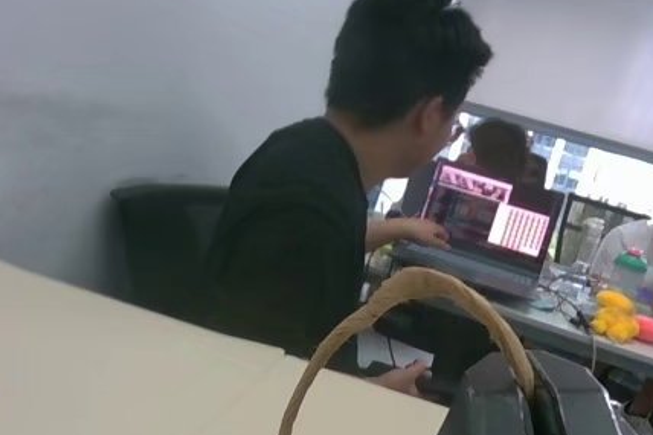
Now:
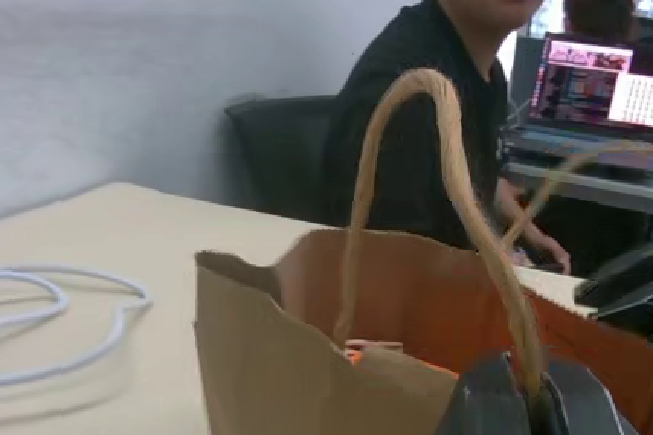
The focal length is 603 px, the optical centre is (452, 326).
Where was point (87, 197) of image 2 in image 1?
out of view
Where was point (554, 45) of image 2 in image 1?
[444, 169]
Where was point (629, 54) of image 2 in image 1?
[509, 187]
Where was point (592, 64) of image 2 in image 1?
[477, 192]
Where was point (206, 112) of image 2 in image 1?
[94, 186]
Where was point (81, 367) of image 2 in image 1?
out of view
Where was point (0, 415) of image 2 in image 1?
out of view
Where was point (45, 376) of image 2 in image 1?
out of view
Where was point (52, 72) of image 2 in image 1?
out of view
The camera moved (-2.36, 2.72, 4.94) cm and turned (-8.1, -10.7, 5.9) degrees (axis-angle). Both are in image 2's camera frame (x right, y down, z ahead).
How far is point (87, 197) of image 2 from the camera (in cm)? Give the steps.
Same point in image 1: out of view, so can't triangulate
Depth by eye ≈ 63.8 cm
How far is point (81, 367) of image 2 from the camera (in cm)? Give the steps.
Same point in image 1: out of view, so can't triangulate
Depth by eye ≈ 39.6 cm
